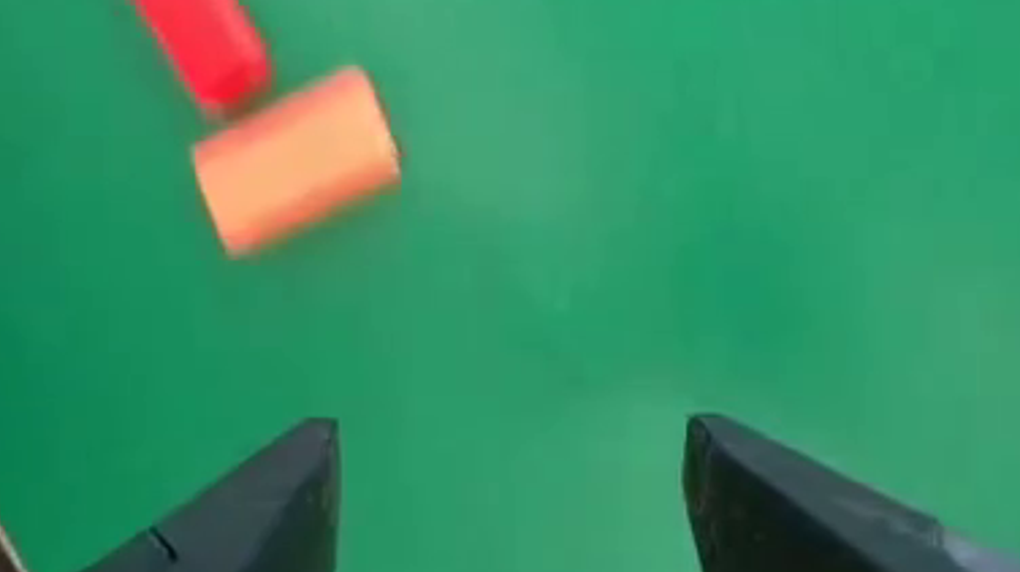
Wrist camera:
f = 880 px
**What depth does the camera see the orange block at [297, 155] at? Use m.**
Roughly 0.293 m.

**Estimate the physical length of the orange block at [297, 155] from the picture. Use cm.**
I'd say 7.1 cm.

